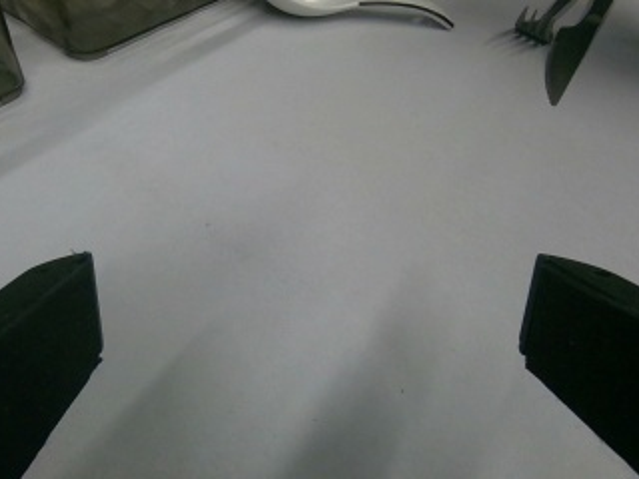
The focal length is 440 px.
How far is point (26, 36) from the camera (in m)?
0.20
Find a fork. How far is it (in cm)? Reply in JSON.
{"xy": [534, 28], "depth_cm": 28.0}
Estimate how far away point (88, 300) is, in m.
0.08
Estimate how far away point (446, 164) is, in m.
0.19
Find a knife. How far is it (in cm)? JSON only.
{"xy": [572, 40], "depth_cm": 27.6}
